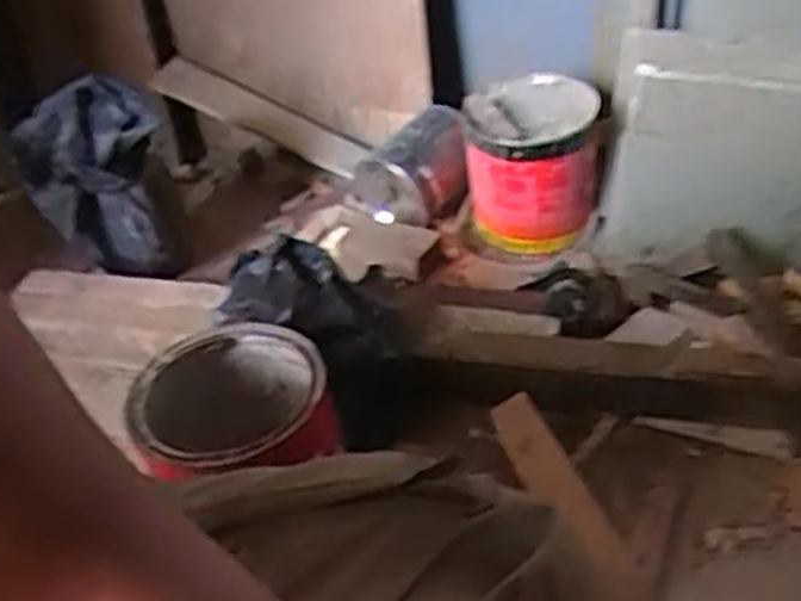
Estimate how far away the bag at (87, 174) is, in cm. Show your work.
Edges: (85, 74), (129, 274)
Actual size ≈ 22.2 cm
Size in pixels = √((129 - 85)² + (274 - 74)²) = 205 px
Focal length ≈ 940 px
Distance = focal length · actual size / size in pixels = 940 · 22.2 / 205 = 101.8 cm
